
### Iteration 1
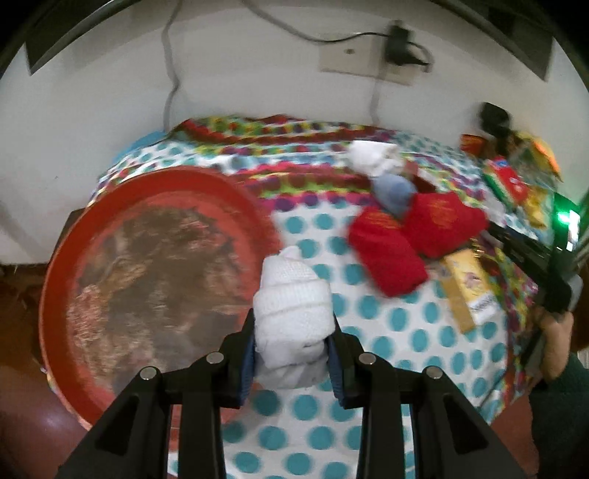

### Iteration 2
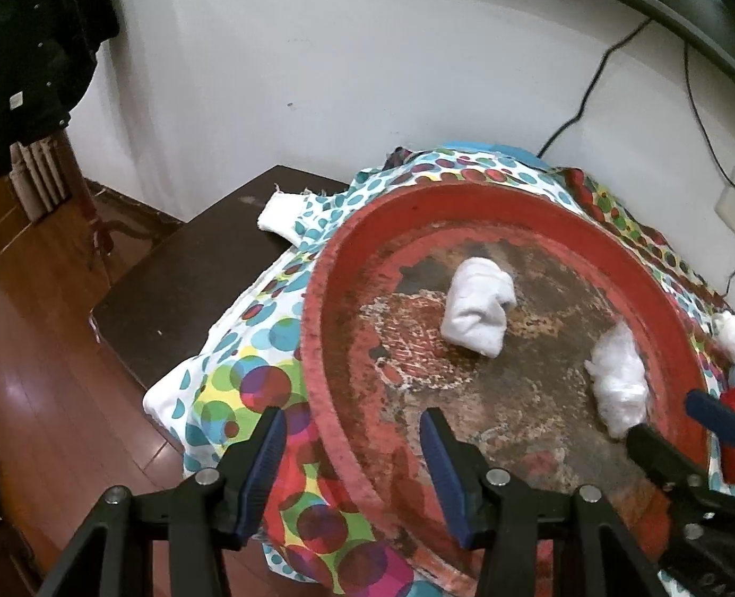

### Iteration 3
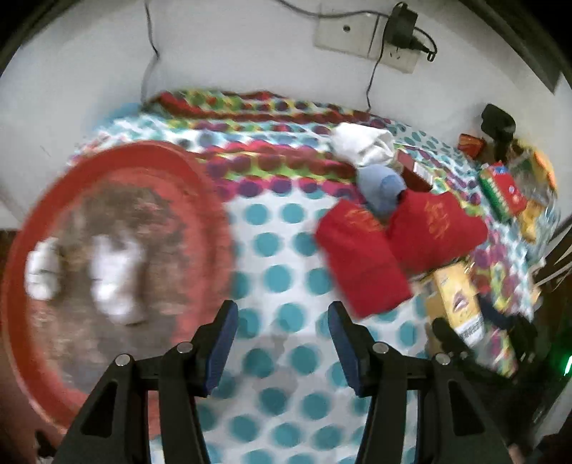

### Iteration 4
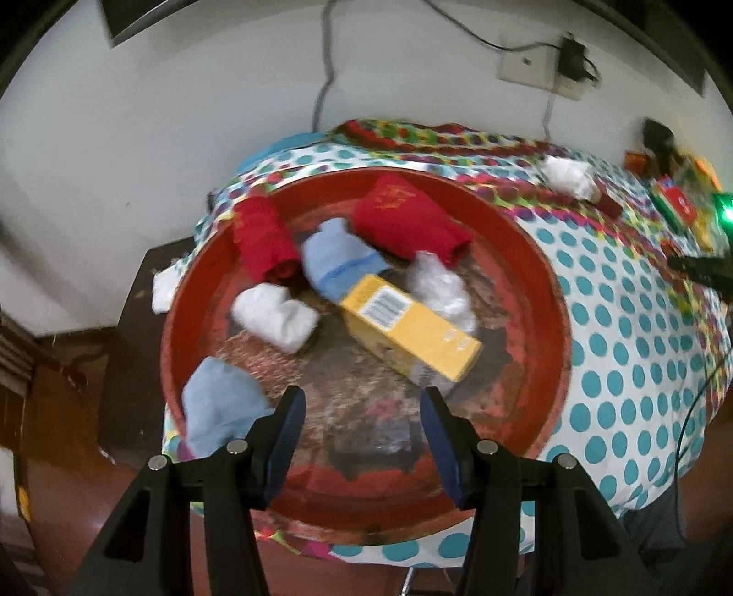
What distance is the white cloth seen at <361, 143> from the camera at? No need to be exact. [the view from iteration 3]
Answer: Its depth is about 21 cm.
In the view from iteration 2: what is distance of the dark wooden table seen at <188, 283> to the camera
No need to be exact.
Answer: 41 cm.
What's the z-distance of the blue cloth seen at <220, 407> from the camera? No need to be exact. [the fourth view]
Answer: I'd estimate 15 cm.
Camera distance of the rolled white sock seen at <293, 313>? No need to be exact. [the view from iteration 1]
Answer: 9 cm or so.
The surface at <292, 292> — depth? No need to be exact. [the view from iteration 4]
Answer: It's roughly 25 cm from the lens.
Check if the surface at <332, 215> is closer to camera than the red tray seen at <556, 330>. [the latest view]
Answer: no
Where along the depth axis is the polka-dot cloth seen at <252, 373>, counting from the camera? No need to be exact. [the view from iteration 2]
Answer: Maybe 18 cm.
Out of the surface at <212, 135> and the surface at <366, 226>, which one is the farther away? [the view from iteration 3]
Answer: Looks like the surface at <212, 135>.
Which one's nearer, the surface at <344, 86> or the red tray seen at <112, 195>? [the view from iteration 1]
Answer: The red tray seen at <112, 195> is nearer the lens.
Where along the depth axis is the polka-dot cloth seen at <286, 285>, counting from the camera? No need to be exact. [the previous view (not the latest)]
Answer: Approximately 18 cm.
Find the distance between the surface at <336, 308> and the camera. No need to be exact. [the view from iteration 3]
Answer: Close to 10 cm.
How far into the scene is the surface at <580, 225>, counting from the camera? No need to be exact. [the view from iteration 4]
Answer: About 27 cm from the camera.
